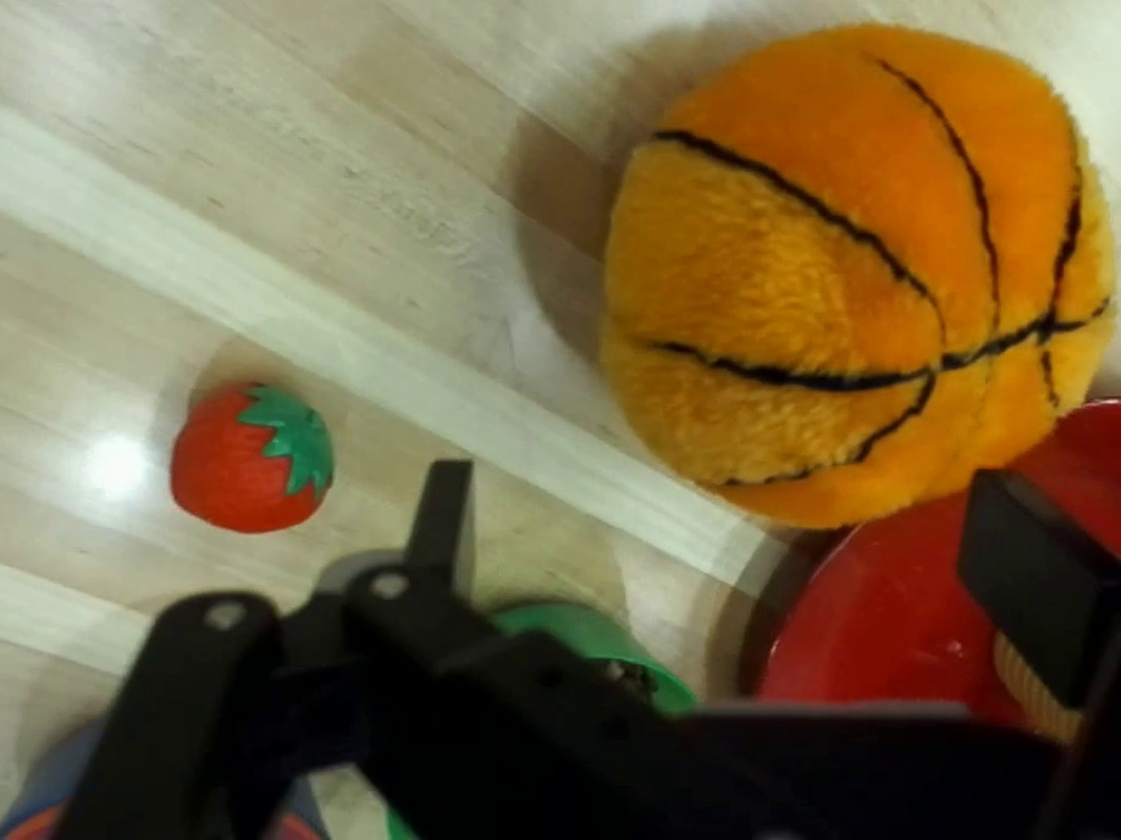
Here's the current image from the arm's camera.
Operator: Width across the toy at (862, 277), please. Tell me briefly.
Robot: Close to 13.0 centimeters.
Operator: Looking at this photo, what's the depth of the toy at (862, 277)? Tell me briefly.
Robot: 20.0 centimeters or so.
